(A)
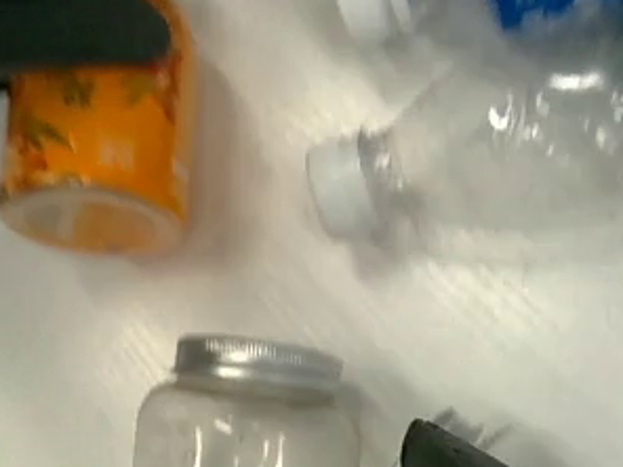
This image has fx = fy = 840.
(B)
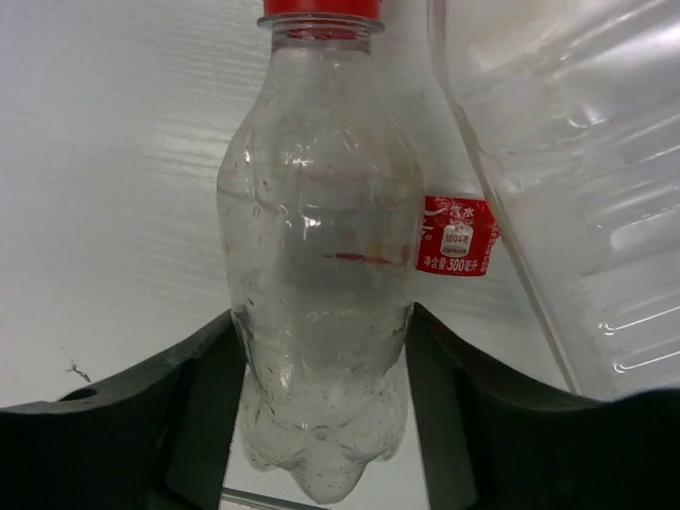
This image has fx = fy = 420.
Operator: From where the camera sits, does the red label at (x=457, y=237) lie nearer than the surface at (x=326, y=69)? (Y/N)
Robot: N
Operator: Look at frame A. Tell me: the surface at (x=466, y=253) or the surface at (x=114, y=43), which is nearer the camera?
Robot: It's the surface at (x=114, y=43).
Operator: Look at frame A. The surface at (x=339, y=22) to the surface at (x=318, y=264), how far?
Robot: Just about 3.7 inches.
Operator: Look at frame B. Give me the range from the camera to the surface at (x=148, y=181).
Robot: About 6.4 inches.
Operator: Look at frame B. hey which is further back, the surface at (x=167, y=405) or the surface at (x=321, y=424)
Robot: Farther: the surface at (x=321, y=424)
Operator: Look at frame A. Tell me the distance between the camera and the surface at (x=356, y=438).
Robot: Looks like 11.1 inches.
